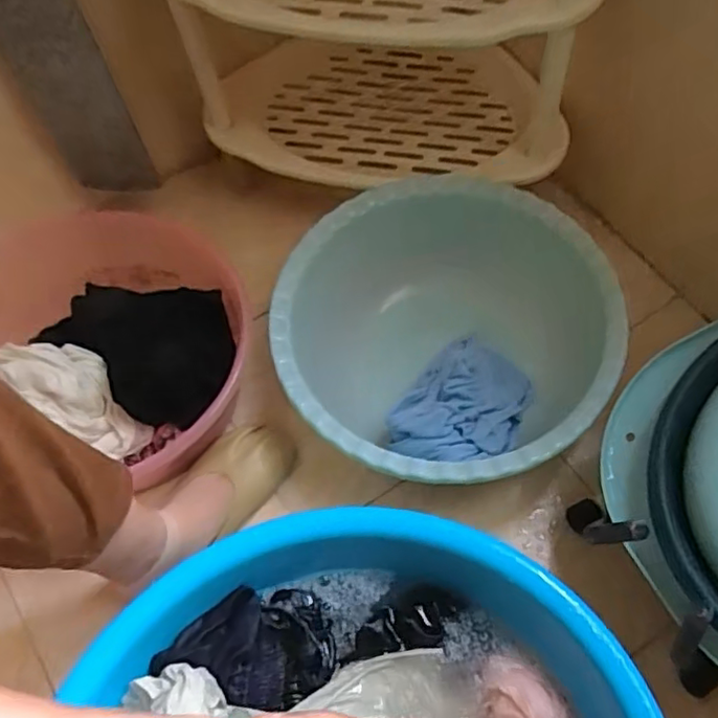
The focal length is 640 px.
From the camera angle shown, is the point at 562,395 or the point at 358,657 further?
the point at 562,395

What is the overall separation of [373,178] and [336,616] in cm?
54.0

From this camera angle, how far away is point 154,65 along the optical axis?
0.886m

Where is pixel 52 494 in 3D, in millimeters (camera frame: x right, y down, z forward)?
(-207, 96, 453)

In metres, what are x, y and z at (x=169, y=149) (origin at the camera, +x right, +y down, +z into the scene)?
(-0.261, -0.286, 0.983)

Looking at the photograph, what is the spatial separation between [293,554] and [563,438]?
0.280 m

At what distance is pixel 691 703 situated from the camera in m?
0.573

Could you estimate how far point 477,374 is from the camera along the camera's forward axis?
0.715 m

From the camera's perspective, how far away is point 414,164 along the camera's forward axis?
0.877 m

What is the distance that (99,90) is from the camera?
2.568 ft

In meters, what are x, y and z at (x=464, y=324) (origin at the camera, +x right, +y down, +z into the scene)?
(0.132, -0.038, 0.796)

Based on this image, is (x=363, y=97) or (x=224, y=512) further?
(x=363, y=97)

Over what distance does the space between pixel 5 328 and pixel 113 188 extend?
226 mm

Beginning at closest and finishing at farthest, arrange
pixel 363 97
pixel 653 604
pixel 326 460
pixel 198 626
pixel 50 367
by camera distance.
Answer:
pixel 198 626 < pixel 653 604 < pixel 50 367 < pixel 326 460 < pixel 363 97

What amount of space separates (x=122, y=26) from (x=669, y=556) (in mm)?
836

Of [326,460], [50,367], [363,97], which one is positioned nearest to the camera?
[50,367]

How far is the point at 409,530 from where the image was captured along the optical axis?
0.537m

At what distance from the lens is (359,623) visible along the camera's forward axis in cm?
57.8

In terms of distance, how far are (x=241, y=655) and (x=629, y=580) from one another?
40.4cm

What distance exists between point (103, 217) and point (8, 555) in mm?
480

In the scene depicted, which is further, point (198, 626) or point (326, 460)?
point (326, 460)

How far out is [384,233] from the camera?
79.1 cm

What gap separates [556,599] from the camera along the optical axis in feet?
1.632
